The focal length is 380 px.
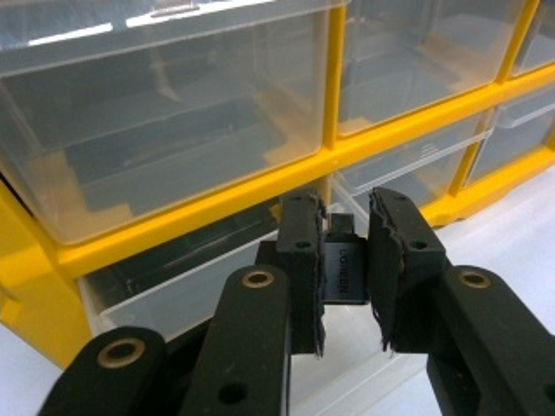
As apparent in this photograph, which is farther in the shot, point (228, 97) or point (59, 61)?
point (228, 97)

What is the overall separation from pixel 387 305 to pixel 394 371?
164mm

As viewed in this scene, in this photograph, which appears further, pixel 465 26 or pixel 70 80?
pixel 465 26

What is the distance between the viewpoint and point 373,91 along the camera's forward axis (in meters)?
0.168

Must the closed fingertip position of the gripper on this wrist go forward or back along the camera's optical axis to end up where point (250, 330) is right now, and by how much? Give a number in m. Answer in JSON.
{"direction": "back", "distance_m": 0.052}

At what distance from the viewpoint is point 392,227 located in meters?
0.084

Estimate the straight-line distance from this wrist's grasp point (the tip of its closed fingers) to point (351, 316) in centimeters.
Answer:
15.1

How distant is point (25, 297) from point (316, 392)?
0.154 meters

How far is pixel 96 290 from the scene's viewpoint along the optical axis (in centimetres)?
15.7

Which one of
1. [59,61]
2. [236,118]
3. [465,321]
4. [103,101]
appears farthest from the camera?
[236,118]

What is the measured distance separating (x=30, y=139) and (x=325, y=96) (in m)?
0.104

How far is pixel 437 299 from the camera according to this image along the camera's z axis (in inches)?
2.83

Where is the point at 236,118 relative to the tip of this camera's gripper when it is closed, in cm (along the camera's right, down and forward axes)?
(-3.4, -4.1, 2.9)

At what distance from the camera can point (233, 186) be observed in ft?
0.530

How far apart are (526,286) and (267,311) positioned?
0.262 m

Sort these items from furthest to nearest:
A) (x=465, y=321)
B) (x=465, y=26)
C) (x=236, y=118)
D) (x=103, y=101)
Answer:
(x=465, y=26) → (x=236, y=118) → (x=103, y=101) → (x=465, y=321)

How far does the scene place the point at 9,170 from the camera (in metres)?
0.116

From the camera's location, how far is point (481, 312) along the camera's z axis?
0.198 feet

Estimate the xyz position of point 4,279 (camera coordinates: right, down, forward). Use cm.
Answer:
(-8.7, 2.3, 12.7)

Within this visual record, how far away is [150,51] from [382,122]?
11.6 centimetres

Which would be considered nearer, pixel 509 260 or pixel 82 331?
pixel 82 331

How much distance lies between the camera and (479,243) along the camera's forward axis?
0.279 m

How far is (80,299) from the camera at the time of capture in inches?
5.80

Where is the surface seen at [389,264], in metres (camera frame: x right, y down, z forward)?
(0.025, 0.012, 0.081)

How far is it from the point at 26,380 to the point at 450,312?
25.6cm

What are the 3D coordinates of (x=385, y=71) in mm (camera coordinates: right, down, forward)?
(48, -61, 164)

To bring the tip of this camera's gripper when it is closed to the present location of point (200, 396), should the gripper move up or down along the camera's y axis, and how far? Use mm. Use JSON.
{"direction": "down", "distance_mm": 16}
